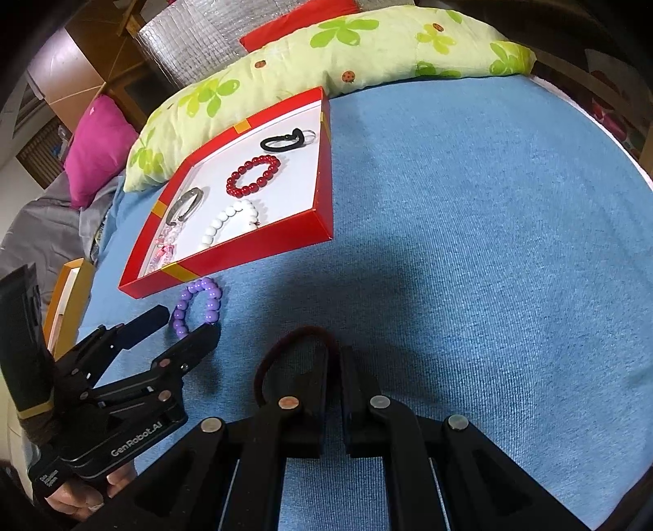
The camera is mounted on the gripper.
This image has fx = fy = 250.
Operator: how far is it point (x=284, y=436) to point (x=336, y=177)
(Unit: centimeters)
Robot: Measured in 3D, the distance from point (x=284, y=436) to point (x=336, y=177) is 19.1 centimeters.
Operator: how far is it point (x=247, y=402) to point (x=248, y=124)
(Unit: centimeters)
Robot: Measured in 3D, the distance from point (x=247, y=402) to point (x=248, y=124) is 37.5 centimeters.
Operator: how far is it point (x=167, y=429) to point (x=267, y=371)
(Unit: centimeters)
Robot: Measured in 3D, the distance from point (x=167, y=429) to point (x=267, y=371) is 6.9 centimeters.
